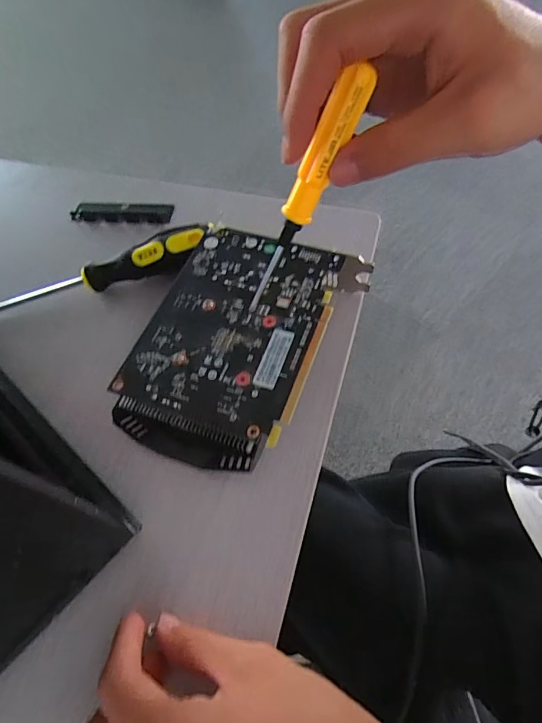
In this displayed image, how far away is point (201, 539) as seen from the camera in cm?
24.1

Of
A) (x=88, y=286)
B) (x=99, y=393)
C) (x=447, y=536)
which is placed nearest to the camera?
(x=99, y=393)

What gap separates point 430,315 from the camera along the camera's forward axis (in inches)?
48.80

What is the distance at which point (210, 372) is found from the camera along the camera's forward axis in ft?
0.831

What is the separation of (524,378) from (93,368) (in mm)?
1135

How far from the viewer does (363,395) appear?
1118 millimetres

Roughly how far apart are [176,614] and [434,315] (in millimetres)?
1181

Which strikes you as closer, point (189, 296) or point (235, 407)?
point (235, 407)

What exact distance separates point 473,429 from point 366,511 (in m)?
0.773

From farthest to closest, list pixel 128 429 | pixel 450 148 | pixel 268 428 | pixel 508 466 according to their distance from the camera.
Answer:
pixel 508 466
pixel 128 429
pixel 268 428
pixel 450 148

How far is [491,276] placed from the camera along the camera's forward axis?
51.03 inches

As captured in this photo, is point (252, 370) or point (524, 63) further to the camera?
point (252, 370)

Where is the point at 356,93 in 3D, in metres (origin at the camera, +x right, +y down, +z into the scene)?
(0.035, -0.109, 0.172)

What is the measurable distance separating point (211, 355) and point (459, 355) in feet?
3.490

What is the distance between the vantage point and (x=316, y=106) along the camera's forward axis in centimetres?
17.2

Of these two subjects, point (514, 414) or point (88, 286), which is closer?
point (88, 286)

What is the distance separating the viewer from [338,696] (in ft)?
0.574

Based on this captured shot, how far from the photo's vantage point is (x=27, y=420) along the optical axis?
10.54 inches

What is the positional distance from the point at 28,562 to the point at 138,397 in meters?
0.098

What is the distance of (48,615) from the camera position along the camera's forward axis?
211mm

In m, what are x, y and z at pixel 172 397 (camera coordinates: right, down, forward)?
(-0.058, 0.021, 0.246)

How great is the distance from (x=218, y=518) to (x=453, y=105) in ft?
0.762

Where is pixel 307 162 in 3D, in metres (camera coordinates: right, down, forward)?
(0.016, -0.090, 0.191)
